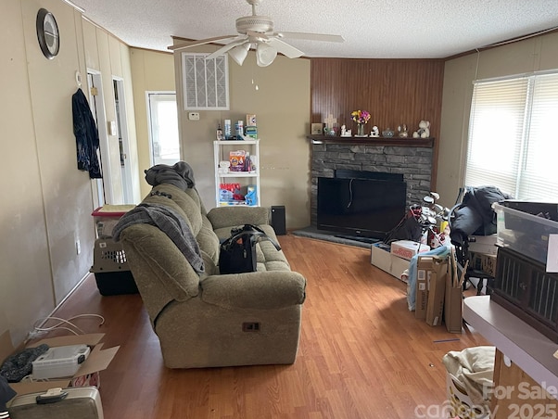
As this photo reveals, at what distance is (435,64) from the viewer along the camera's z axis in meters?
5.43

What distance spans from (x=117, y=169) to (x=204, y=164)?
1.19 metres

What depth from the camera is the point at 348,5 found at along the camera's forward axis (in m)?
3.16

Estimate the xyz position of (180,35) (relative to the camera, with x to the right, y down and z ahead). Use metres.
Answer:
(-1.13, -2.00, 4.90)

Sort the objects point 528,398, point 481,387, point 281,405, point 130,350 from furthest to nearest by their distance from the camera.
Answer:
point 130,350
point 281,405
point 481,387
point 528,398

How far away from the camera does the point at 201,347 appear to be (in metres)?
2.57

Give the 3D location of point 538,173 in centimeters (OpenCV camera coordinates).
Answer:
(232, -32, 380)

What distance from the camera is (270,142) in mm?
5644

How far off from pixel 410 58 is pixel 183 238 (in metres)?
4.25

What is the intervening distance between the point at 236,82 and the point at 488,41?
113 inches

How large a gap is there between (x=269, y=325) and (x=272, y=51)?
1.90m

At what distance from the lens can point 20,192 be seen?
2.94 m

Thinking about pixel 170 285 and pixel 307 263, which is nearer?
pixel 170 285

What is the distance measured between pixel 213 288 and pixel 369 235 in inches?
126

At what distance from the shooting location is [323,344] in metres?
2.97

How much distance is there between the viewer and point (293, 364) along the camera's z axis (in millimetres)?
2704

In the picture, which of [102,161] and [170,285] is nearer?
[170,285]

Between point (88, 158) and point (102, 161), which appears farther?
point (102, 161)

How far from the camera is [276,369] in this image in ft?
8.72

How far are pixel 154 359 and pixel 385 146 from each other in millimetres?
3958

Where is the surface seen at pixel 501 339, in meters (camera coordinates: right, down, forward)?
(0.64, 0.37, 1.21)

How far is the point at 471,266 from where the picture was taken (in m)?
3.46

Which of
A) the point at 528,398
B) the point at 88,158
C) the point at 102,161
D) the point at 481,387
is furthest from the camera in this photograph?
the point at 102,161
